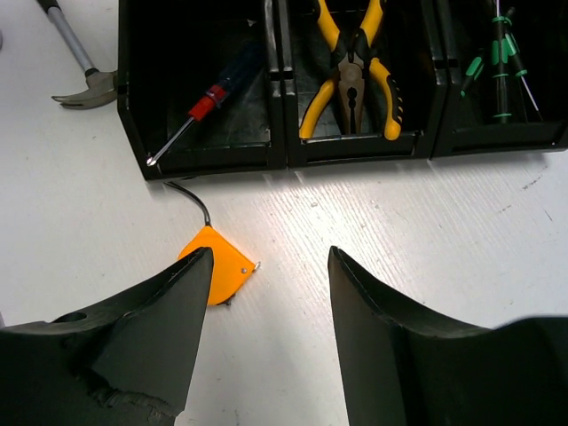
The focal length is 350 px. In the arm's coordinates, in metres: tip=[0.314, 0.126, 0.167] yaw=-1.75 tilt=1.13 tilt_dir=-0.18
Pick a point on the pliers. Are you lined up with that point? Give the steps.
Pliers: at (353, 62)
Where the gripper would land if lowered vertically: (276, 281)
Error right in the picture ≈ 0.063 m
Error up in the picture ≈ 0.177 m
Picture right, in the arm's axes = (cos(yaw), sin(yaw)) = (cos(-1.75), sin(-1.75)) = (-0.178, -0.984)
Picture up, in the arm's axes = (-sin(yaw), cos(yaw)) = (0.984, -0.178)
Move = error right × picture right + error up × picture up = 0.063 × (-0.178, -0.984) + 0.177 × (0.984, -0.178) = (0.163, -0.093) m
Target = tip + move = (0.314, 0.126) + (0.163, -0.093) = (0.477, 0.033) m
Length of the move = √(0.163² + (-0.093)²) = 0.188 m
Lined up (within 0.02 m)? 0.188 ≥ 0.02, so no
